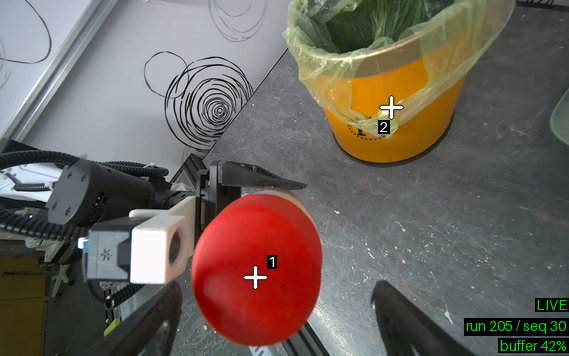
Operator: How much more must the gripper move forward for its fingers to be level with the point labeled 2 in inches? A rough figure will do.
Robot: Estimated 7 inches.
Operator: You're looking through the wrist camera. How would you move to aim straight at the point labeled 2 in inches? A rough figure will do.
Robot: Correction is 5 inches to the right and 2 inches up.
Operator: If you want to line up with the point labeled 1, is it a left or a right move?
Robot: Going by the photo, left.
